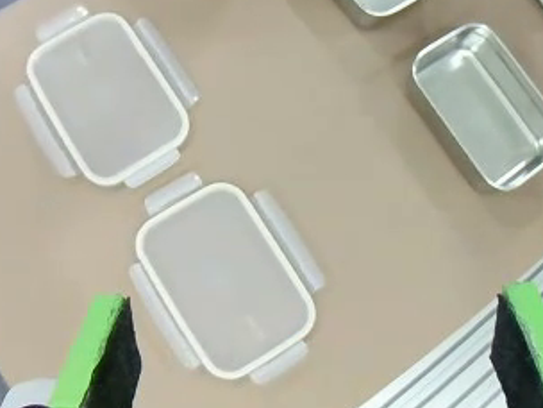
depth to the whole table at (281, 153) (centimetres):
71
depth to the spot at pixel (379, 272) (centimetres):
69
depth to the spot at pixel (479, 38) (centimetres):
73
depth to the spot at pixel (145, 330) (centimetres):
65
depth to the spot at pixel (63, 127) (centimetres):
68
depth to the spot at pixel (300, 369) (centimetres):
66
